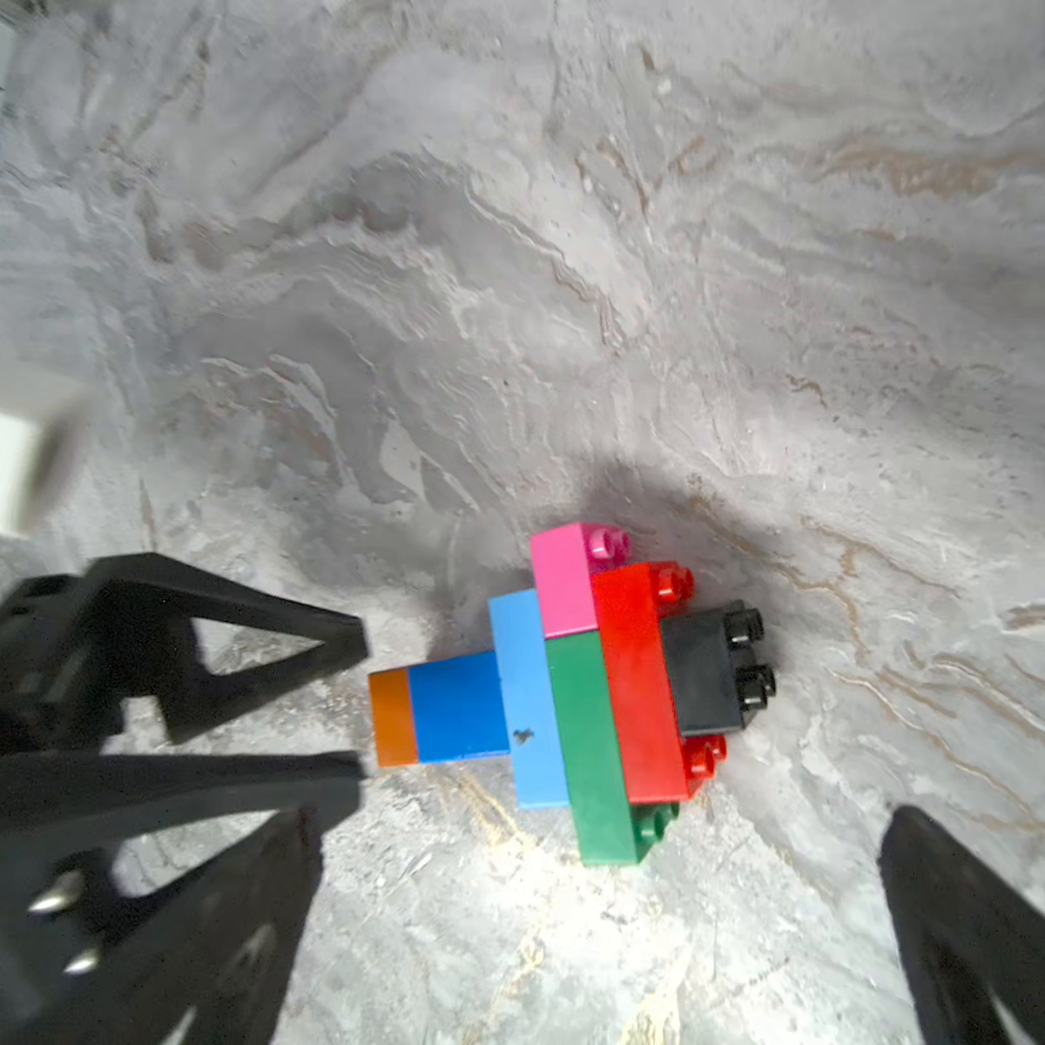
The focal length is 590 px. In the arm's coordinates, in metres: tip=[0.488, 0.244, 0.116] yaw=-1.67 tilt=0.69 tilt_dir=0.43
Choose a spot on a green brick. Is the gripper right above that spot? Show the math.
Green brick: at (619, 829)
Going straight down, the gripper lands at: (705, 740)
Gap right in the image ≈ -0.026 m
Gap up in the image ≈ -0.026 m
Image right, in the arm's axes = (cos(yaw), sin(yaw)) = (cos(-1.67), sin(-1.67)) = (-0.099, -0.995)
Image up, in the arm's axes = (-sin(yaw), cos(yaw)) = (0.995, -0.099)
Move = gap right * image right + gap up * image up = -0.026 * (-0.099, -0.995) + (-0.026) * (0.995, -0.099) = (-0.023, 0.028) m
Goal = tip + move = (0.488, 0.244) + (-0.023, 0.028) = (0.465, 0.272) m
Distance to move = sqrt((-0.023)^2 + 0.028^2) = 0.036 m
Lined up (within 0.02 m)? 0.036 >= 0.02, so no
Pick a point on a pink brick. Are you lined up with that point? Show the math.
Pink brick: at (578, 549)
Going straight down, the gripper lands at: (705, 740)
Gap right in the image ≈ -0.038 m
Gap up in the image ≈ 0.049 m
Image right, in the arm's axes = (cos(yaw), sin(yaw)) = (cos(-1.67), sin(-1.67)) = (-0.099, -0.995)
Image up, in the arm's axes = (-sin(yaw), cos(yaw)) = (0.995, -0.099)
Move = gap right * image right + gap up * image up = -0.038 * (-0.099, -0.995) + 0.049 * (0.995, -0.099) = (0.053, 0.033) m
Goal = tip + move = (0.488, 0.244) + (0.053, 0.033) = (0.541, 0.277) m
Distance to move = sqrt(0.053^2 + 0.033^2) = 0.062 m
Lined up (within 0.02 m)? 0.062 >= 0.02, so no
